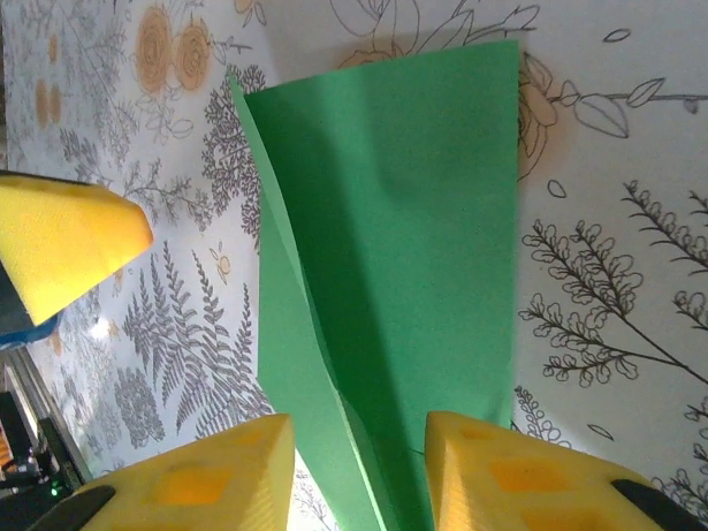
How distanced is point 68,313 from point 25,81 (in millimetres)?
212

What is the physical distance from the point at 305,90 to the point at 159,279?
15.1 cm

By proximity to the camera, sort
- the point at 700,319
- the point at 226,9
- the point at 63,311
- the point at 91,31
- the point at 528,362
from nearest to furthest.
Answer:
the point at 700,319, the point at 528,362, the point at 226,9, the point at 91,31, the point at 63,311

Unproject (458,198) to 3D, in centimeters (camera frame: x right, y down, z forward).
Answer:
(2.5, -1.6, 10.7)

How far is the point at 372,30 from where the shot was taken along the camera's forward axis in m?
0.123

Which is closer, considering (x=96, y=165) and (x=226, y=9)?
(x=226, y=9)

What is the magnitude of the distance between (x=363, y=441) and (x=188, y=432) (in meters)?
0.132

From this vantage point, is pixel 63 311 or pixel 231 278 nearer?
pixel 231 278

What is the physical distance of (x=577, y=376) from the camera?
95 mm

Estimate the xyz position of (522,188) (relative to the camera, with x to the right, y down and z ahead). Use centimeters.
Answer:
(3.7, -1.7, 9.9)

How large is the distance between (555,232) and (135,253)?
0.464 ft

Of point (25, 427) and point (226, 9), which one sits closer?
point (226, 9)

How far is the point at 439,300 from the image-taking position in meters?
0.114

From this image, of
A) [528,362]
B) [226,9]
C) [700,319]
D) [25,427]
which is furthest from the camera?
[25,427]

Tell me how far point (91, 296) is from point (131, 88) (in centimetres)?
15.8

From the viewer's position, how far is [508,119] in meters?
0.097

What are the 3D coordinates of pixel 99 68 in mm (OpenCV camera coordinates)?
(-154, -119, 269)

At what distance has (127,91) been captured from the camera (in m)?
0.242

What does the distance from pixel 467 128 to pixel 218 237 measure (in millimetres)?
122

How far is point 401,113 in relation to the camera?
0.111 meters

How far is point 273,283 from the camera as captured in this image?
161 mm

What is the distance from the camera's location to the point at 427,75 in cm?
10.5

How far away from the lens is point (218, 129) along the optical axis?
0.182 m
